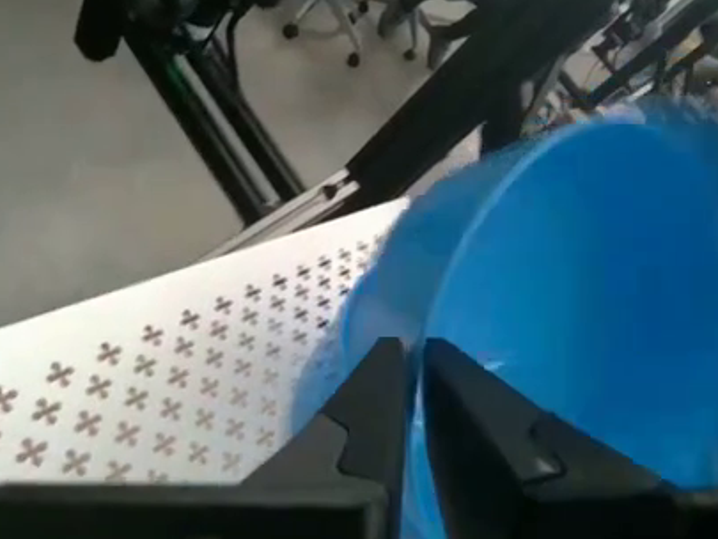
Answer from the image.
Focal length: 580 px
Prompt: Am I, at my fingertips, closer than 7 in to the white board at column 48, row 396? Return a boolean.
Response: True

